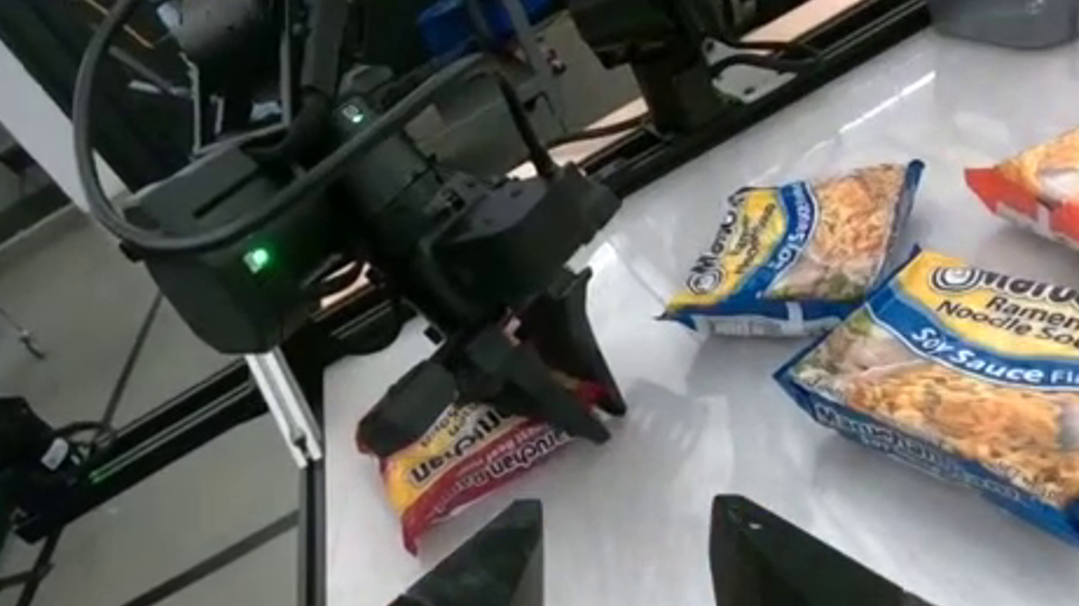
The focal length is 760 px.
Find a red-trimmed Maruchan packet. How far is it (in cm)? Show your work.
Location: (473, 459)
Opposite edges: (393, 508), (523, 416)
Size in the image = sqrt((523 - 393)^2 + (508 - 416)^2) = 159 px
True size ≈ 8.1 cm
Depth = focal length * true size / size in the image = 760 * 8.1 / 159 = 38.7 cm
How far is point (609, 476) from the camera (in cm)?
37.7
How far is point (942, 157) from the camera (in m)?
0.450
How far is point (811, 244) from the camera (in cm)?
39.0
